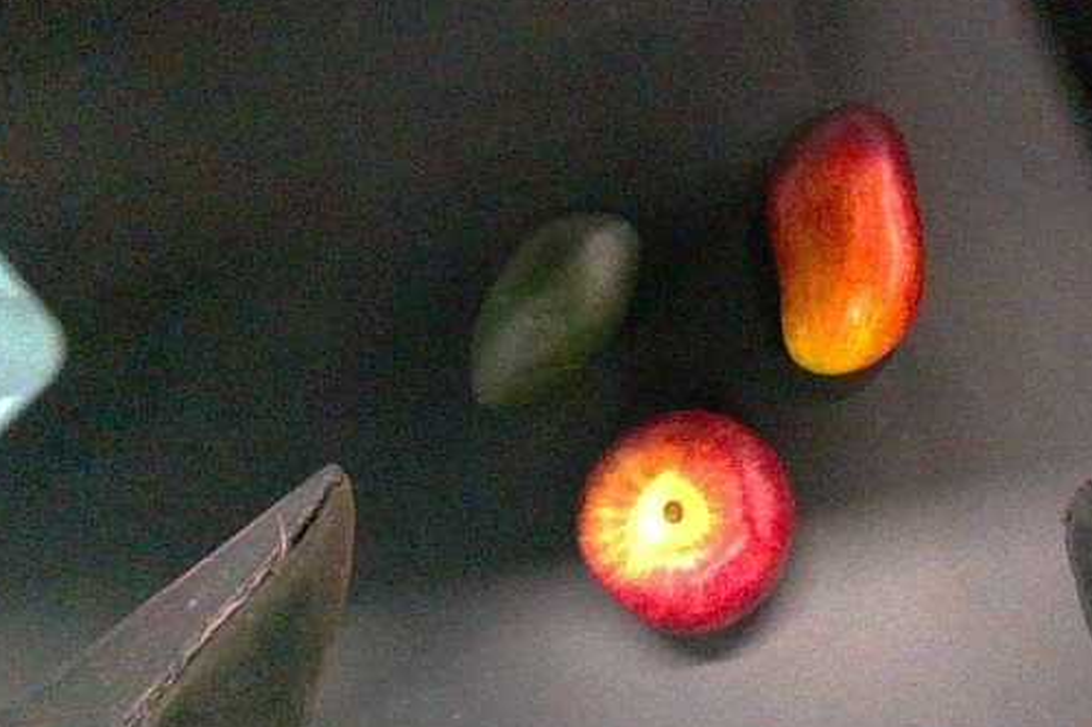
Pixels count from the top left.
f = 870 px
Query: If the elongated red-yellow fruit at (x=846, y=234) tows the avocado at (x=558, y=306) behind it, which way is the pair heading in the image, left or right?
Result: right
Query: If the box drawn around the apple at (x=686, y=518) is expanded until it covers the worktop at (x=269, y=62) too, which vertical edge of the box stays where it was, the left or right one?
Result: right
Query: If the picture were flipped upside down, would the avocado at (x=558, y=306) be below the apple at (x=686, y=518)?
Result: yes
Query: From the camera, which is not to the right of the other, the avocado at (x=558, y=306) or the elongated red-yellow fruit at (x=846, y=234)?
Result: the avocado
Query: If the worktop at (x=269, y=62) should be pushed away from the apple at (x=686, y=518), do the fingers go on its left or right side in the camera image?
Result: right
